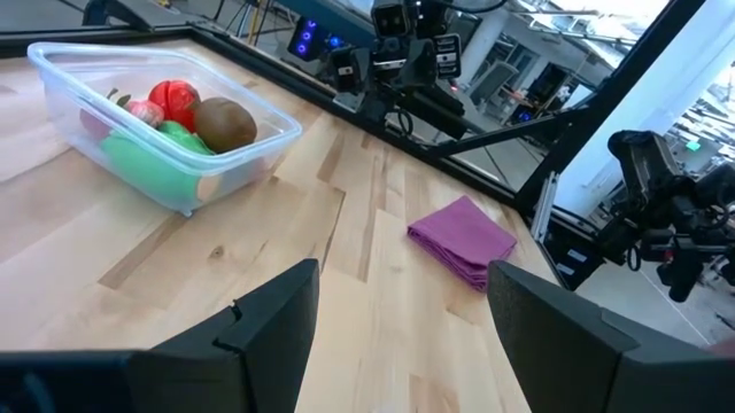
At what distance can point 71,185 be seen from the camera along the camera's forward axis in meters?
0.278

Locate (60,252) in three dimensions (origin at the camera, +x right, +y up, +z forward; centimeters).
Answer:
(-19.5, -2.5, 23.1)

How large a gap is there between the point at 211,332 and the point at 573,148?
2.468ft

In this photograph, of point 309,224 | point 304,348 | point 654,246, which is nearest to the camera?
point 304,348

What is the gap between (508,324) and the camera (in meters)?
0.092

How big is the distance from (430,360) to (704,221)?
72.0 cm

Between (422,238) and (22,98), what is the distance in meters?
0.423

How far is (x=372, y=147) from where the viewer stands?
0.651 m

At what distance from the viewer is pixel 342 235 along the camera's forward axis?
1.310 ft

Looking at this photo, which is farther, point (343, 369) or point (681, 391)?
point (343, 369)

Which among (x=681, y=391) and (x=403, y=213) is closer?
(x=681, y=391)

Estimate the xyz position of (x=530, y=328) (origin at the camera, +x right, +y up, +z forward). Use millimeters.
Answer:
(36, -26, 83)

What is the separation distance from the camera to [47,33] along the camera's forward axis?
42.4 cm

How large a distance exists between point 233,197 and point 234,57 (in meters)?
0.472

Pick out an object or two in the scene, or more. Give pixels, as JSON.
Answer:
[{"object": "produce", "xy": [172, 126]}]

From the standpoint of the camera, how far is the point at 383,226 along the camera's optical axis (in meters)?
0.455

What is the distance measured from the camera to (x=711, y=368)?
44 millimetres

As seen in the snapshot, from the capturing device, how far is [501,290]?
0.097 metres
